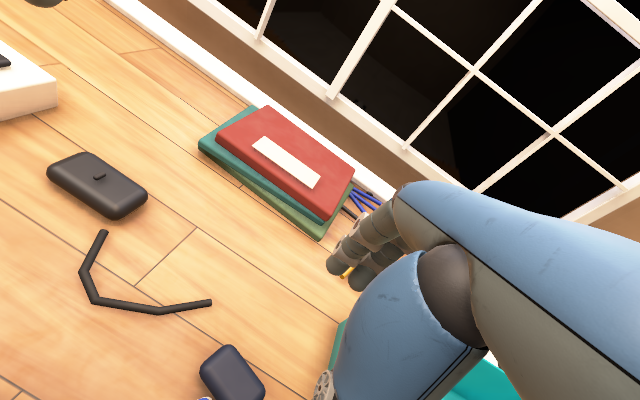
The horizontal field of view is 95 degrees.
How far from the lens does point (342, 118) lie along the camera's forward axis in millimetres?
1268

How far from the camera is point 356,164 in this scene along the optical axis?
91.6cm

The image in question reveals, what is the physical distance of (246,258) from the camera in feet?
1.75

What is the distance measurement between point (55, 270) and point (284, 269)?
0.33 m

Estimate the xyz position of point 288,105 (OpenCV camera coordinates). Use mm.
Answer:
(-142, -425, 1315)

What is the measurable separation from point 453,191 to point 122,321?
431mm

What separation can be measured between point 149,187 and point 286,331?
349 millimetres

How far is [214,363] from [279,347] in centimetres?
11.2

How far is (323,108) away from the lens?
127.1 centimetres

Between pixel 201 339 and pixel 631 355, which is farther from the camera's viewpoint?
pixel 201 339

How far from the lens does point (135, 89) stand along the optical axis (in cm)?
66.6

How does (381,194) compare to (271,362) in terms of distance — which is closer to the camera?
(271,362)

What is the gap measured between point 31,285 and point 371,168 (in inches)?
46.58

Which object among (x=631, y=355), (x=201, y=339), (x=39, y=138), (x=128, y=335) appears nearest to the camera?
(x=631, y=355)

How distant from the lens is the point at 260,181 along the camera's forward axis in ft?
2.05

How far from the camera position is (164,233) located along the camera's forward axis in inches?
19.05

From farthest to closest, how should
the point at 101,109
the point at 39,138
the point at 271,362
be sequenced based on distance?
the point at 101,109 → the point at 39,138 → the point at 271,362

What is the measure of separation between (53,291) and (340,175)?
0.57 metres

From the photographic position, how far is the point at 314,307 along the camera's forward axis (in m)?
0.54

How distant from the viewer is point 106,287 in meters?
0.40

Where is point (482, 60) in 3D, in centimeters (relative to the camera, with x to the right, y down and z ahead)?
(46.4, -39.8, 83.5)

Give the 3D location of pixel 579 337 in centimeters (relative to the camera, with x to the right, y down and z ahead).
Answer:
(5.6, 3.0, 6.3)
